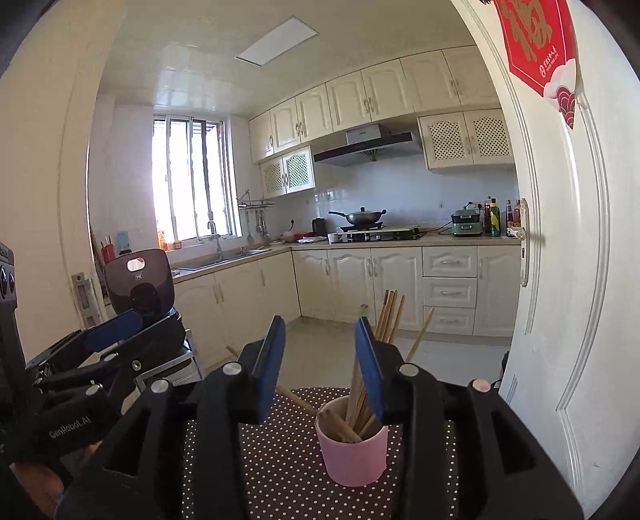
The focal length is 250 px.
- For the spot at pixel (331,381) and the spot at pixel (275,282), which is farther from the camera?
Options: the spot at pixel (275,282) | the spot at pixel (331,381)
- the spot at pixel (275,282)
- Not the pixel distance, the real one: how far is the spot at pixel (460,113) from the spot at pixel (275,282)?
Options: 2.0 m | 2.8 m
- 2.0 m
- Give me the depth of the spot at pixel (460,113).
Options: 0.3 m | 1.3 m | 0.6 m | 2.9 m
- 1.3 m
- Checking: how far is the spot at pixel (459,259) from my camera right now?
Options: 12.6 m | 2.9 m | 6.0 m | 1.4 m
- 1.4 m
- What's the camera's distance to the spot at pixel (183,287)?
Options: 0.9 m | 1.4 m | 0.7 m | 1.9 m
- 1.4 m
- From the camera's point of view, is the spot at pixel (133,154) more than 1 m away?
Options: Yes | No
- Yes
- How far off is the spot at pixel (183,81) from whoever took this picture?
Options: 9.5 m | 2.5 m | 4.9 m | 1.3 m
- 1.3 m
- Give the 3D distance separating the spot at pixel (183,81) and the spot at pixel (133,154).
Options: 0.3 m | 0.2 m | 0.5 m | 0.7 m
- 0.7 m
